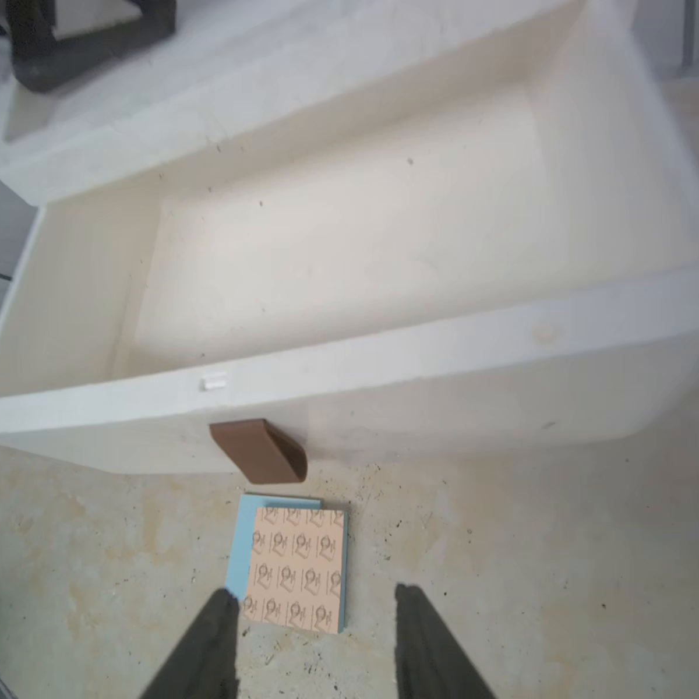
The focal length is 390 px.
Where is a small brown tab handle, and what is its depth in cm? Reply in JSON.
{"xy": [270, 457], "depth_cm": 13.7}
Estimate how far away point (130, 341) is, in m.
0.217
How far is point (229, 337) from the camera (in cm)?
19.5
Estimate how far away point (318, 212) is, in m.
0.196
